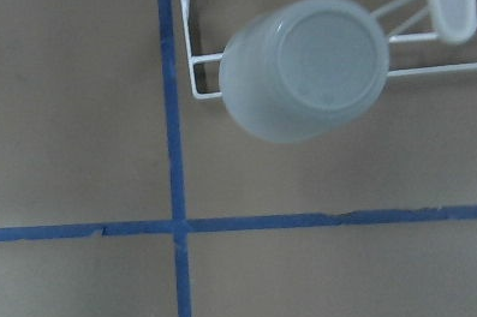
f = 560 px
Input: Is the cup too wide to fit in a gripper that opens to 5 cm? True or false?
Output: true
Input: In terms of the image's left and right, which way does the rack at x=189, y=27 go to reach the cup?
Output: right
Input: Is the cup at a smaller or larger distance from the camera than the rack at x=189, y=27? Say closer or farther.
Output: closer
